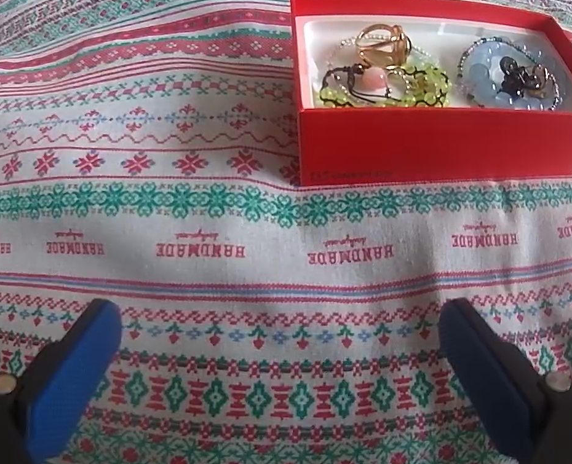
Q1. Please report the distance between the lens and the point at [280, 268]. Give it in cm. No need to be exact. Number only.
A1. 17

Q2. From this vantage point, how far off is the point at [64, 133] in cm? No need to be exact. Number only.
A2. 19

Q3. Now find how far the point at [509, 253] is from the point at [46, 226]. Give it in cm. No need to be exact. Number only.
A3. 24

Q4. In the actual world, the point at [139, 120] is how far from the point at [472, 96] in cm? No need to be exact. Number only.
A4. 18

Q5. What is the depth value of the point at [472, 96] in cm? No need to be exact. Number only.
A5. 17

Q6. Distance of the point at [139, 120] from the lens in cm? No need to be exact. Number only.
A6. 19

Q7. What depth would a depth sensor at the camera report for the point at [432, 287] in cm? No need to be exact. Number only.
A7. 16

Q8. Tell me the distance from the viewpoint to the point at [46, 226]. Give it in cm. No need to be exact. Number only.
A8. 17

